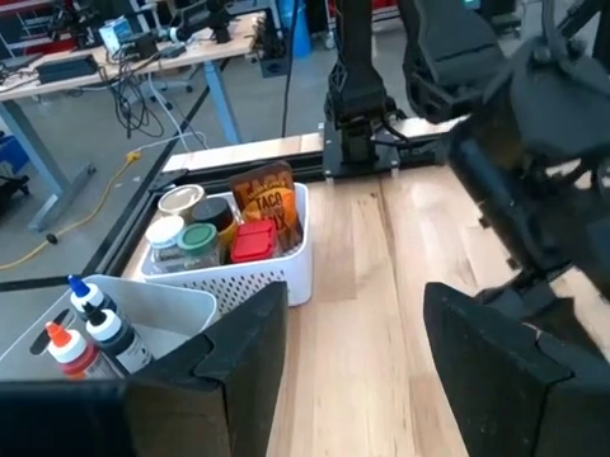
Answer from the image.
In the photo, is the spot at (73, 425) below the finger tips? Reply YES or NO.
YES

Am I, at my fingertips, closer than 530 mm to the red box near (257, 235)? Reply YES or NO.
YES

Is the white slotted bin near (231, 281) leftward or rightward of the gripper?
left

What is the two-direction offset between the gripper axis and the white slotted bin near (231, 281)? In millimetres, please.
left 109 and down 150

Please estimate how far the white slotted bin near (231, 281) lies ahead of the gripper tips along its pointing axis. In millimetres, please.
310

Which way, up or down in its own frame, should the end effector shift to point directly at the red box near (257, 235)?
down

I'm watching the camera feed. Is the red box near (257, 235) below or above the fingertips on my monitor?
above

